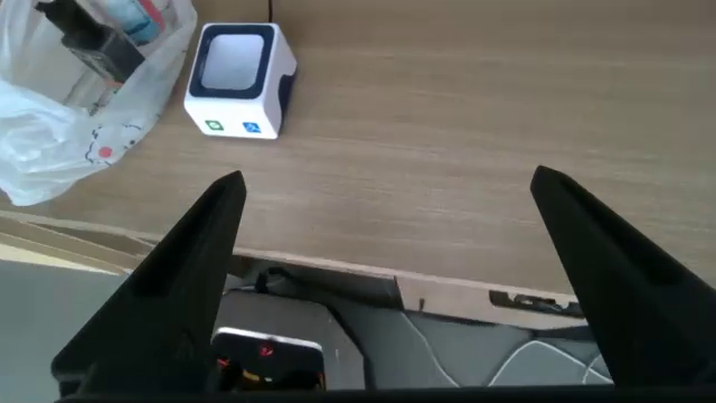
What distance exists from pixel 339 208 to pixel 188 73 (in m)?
0.28

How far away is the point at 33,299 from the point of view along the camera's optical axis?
114.5 cm

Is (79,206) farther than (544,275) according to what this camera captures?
Yes

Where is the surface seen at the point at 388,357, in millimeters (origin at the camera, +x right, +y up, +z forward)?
(97, -467, 1070)

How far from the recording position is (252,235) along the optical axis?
1.223 ft

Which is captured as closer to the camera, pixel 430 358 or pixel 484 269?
pixel 484 269

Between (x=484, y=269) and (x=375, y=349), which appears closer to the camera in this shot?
(x=484, y=269)

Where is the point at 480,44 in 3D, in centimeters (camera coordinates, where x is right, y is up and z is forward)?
(15.1, 18.8, 43.8)

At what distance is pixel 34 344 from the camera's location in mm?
1097

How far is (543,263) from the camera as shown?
13.21 inches

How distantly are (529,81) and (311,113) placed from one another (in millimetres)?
252

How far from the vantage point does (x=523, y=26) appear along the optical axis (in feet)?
1.45

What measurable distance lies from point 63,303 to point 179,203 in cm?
107.0

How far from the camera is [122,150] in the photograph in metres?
0.43

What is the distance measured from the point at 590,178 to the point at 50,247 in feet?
3.60

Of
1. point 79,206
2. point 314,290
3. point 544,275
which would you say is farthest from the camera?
point 314,290

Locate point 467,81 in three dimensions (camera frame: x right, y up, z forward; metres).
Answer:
(0.129, 0.137, 0.419)

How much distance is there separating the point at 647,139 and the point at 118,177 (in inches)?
22.72

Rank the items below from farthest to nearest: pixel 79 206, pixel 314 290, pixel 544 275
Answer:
pixel 314 290
pixel 79 206
pixel 544 275

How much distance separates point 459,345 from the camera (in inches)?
42.00

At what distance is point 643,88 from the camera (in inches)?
15.40

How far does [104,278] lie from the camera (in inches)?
44.69

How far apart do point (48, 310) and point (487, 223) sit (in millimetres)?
1367
